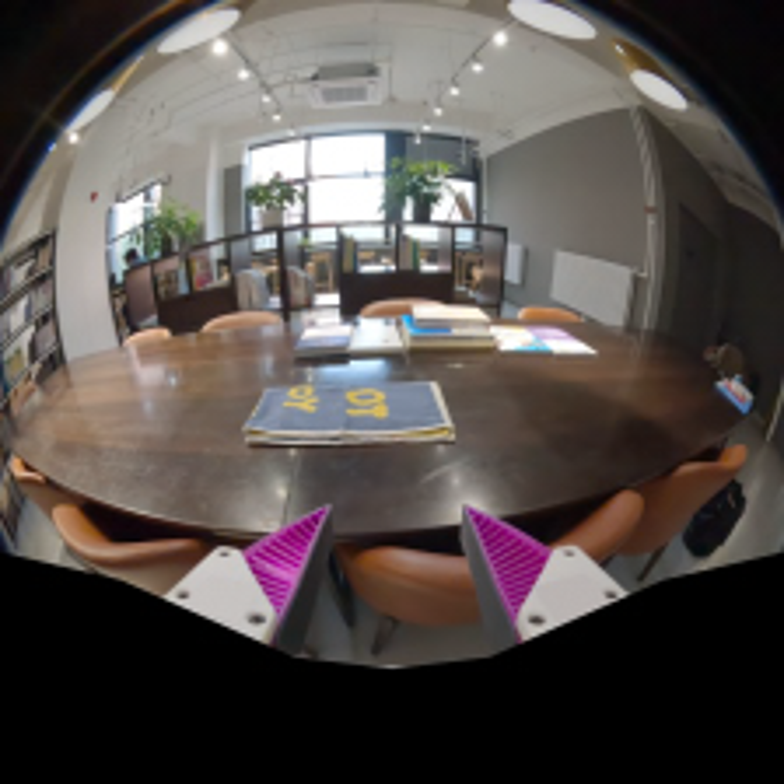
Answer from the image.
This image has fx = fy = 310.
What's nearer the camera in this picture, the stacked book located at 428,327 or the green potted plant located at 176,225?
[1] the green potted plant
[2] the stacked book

[2]

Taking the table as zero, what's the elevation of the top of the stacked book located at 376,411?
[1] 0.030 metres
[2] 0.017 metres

[2]

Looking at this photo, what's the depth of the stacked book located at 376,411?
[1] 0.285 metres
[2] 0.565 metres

[2]

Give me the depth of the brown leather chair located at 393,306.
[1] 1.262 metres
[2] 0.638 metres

[1]

